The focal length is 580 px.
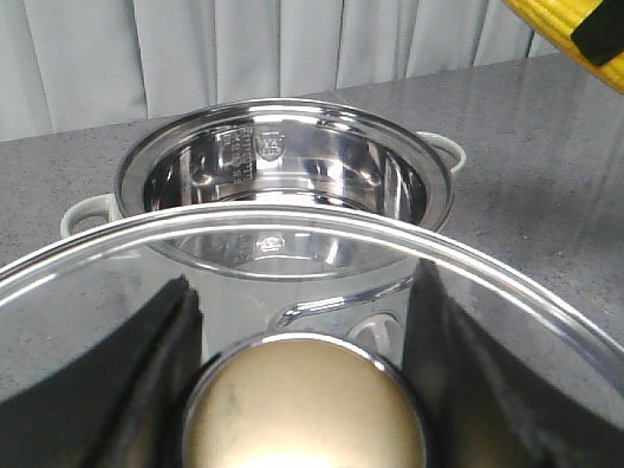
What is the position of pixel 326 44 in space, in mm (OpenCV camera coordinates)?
(21, -272, 818)

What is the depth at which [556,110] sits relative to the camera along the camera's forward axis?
2.746 ft

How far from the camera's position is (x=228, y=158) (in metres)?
0.494

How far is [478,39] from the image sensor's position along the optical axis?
0.944m

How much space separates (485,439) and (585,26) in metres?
0.396

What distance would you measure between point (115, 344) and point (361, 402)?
4.1 cm

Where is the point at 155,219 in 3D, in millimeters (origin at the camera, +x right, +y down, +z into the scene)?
(-51, -5, 188)

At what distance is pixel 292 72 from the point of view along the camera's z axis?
82.1 cm

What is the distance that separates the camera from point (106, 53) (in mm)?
690

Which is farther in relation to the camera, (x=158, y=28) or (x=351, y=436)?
(x=158, y=28)

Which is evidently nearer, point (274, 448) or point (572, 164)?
point (274, 448)

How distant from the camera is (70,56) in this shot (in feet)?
2.202

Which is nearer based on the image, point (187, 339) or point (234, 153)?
point (187, 339)

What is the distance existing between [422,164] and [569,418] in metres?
0.368

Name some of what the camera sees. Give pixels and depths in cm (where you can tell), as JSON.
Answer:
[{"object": "glass lid", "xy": [65, 292]}, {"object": "corn", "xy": [551, 2], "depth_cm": 41.8}]

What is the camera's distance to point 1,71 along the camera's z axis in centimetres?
65.2

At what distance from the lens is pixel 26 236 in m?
0.556
